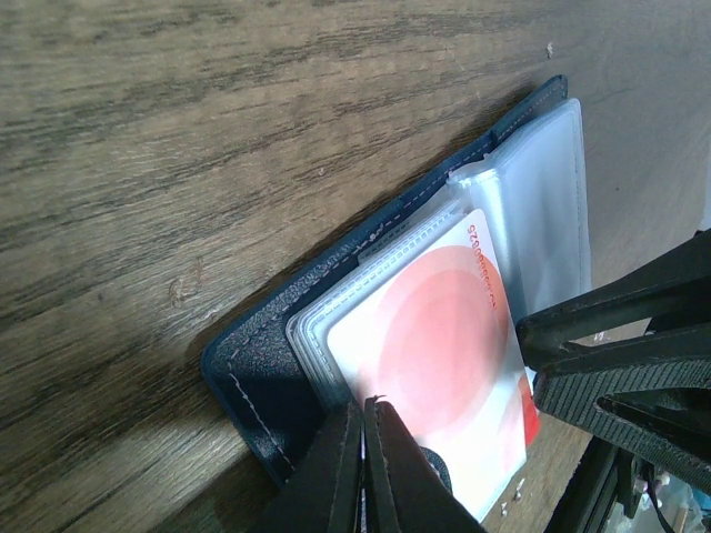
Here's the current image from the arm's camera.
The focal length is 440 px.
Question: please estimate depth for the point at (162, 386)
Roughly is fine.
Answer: The z-distance from the camera to the point at (162, 386) is 0.07 m.

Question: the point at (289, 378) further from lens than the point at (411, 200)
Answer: no

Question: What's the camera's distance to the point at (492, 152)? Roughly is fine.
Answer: Along the camera's viewing axis, the point at (492, 152) is 0.12 m out.

